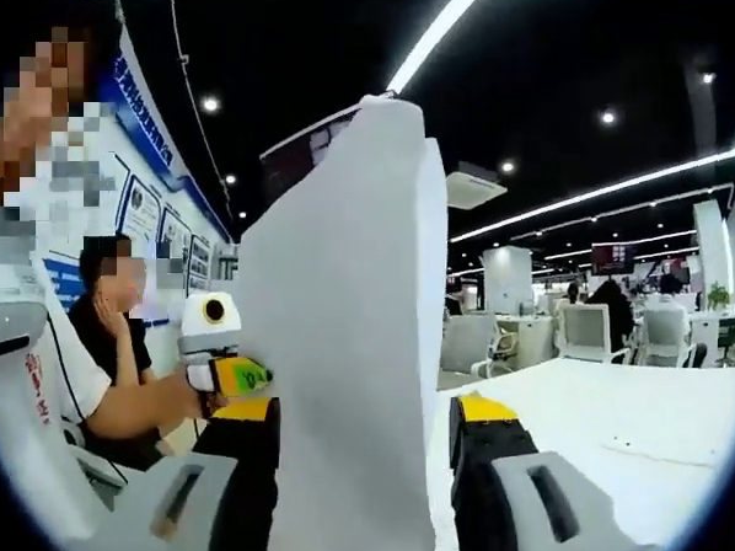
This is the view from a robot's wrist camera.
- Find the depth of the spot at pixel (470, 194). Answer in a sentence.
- It's roughly 3.29 m from the lens.
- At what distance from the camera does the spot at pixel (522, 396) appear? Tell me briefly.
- About 0.52 m from the camera.
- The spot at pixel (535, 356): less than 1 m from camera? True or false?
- False.
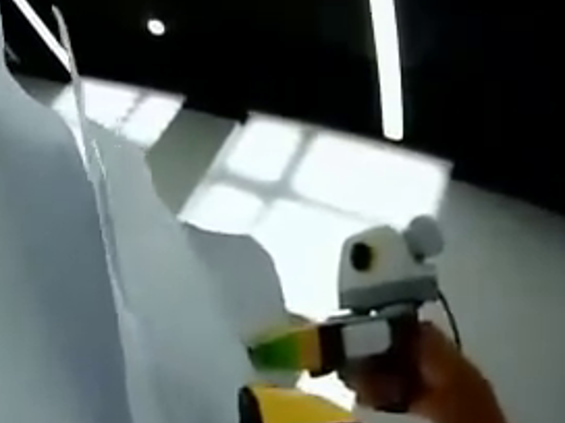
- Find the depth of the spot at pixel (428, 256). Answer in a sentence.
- It's roughly 0.34 m from the lens.
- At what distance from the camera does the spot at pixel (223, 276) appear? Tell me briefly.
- About 0.25 m from the camera.
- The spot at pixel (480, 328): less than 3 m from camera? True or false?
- True.
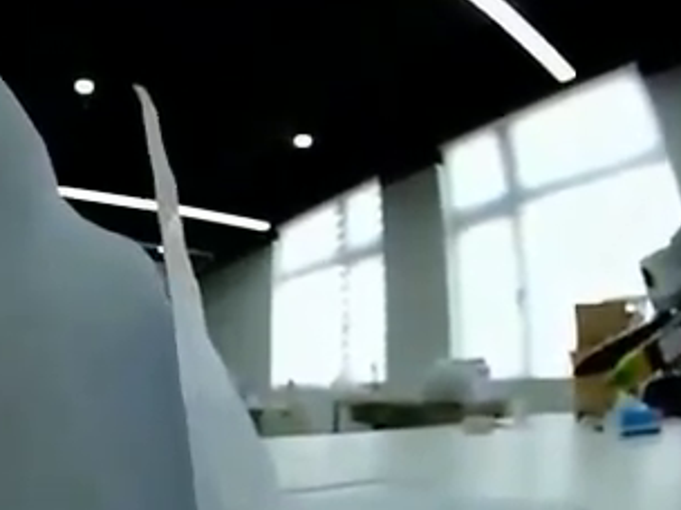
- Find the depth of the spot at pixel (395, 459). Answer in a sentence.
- It's roughly 0.81 m from the lens.
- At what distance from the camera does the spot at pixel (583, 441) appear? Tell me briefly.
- About 0.92 m from the camera.
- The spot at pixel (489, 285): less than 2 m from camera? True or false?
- False.
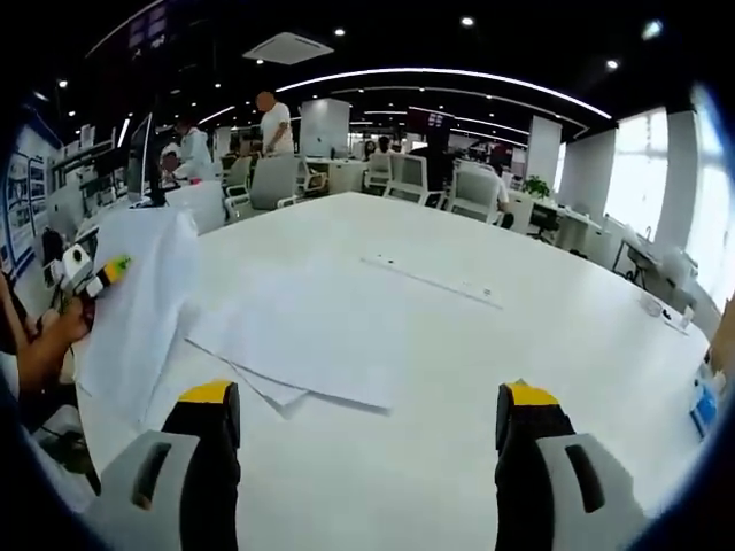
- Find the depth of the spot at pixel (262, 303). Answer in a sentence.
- It's roughly 0.34 m from the lens.
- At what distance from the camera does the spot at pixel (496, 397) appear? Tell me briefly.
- About 0.22 m from the camera.
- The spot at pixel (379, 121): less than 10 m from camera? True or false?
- True.
